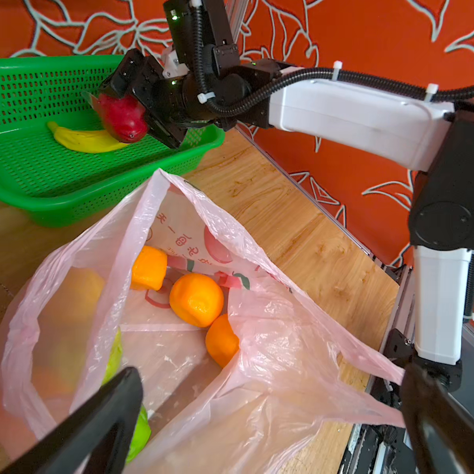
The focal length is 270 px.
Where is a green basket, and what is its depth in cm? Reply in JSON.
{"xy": [7, 103], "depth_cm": 42.0}
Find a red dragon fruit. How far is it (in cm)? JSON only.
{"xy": [124, 117], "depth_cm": 40.2}
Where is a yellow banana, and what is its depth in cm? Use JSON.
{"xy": [85, 139], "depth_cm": 46.0}
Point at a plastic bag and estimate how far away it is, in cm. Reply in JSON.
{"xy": [274, 394], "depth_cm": 32.0}
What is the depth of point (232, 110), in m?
0.31
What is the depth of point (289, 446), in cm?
27.2
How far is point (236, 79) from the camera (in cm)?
29.5
